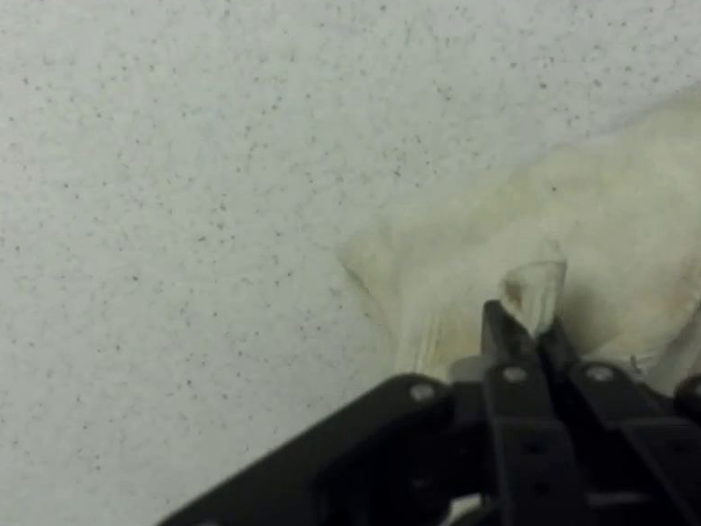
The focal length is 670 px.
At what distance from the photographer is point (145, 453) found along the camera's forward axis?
1.036 feet

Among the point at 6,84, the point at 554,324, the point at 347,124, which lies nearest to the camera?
the point at 554,324

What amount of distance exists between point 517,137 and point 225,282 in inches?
5.31

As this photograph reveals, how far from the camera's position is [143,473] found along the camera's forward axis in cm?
31.8

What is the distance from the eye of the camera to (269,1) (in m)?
0.26

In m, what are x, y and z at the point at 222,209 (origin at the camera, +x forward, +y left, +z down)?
(0.282, 0.053, -0.022)

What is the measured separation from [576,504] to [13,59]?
28.8 cm

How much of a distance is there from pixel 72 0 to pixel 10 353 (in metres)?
0.16

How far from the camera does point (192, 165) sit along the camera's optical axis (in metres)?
0.28

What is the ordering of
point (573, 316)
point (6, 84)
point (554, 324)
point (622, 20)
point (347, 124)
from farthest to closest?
point (6, 84), point (347, 124), point (622, 20), point (573, 316), point (554, 324)

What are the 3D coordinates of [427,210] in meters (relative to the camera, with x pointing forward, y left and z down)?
(0.253, -0.029, -0.020)

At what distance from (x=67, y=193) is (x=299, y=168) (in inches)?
4.11

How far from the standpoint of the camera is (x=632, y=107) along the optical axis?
237 mm

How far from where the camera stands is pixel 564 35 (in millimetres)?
239

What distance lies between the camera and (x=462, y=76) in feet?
0.82

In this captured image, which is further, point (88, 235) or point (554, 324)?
point (88, 235)

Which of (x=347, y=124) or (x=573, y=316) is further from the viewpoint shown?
(x=347, y=124)

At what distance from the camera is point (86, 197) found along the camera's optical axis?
294mm

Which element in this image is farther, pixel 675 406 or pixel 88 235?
pixel 88 235

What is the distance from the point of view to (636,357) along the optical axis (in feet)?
0.54

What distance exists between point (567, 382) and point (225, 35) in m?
0.20

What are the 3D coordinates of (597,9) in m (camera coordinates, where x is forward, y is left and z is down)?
(0.235, -0.089, -0.091)

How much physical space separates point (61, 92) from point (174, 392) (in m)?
0.14
